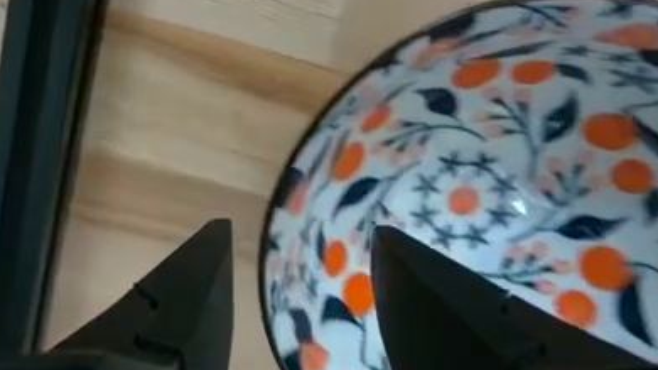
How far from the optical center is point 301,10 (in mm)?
177

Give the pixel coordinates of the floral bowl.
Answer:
(540, 196)

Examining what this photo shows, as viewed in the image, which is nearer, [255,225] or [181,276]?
[181,276]

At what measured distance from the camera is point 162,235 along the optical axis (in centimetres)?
18.9

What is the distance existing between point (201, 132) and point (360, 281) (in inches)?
2.85

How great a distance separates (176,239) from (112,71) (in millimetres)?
62

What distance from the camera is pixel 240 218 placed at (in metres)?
0.192

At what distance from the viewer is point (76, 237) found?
0.184 m

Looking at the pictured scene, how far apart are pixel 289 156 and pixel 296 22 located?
0.145ft

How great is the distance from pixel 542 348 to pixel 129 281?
159 mm

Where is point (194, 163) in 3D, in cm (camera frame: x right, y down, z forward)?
(-4.7, -0.8, 18.4)

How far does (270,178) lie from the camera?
7.45 inches

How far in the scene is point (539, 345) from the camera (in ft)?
0.218

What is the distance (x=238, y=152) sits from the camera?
0.186 metres

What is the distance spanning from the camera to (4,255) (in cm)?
17.0

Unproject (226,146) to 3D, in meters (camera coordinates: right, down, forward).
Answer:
(-0.035, -0.013, 0.184)

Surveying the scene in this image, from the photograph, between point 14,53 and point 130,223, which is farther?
point 130,223

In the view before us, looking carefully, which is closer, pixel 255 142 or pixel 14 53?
pixel 14 53
